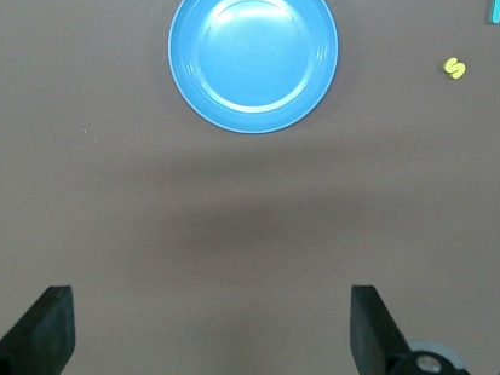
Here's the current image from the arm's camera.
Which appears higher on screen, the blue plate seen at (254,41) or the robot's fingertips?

The blue plate seen at (254,41) is higher in the photo.

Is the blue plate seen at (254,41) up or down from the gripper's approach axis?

Shift up.

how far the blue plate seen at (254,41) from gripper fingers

It measures 427mm.

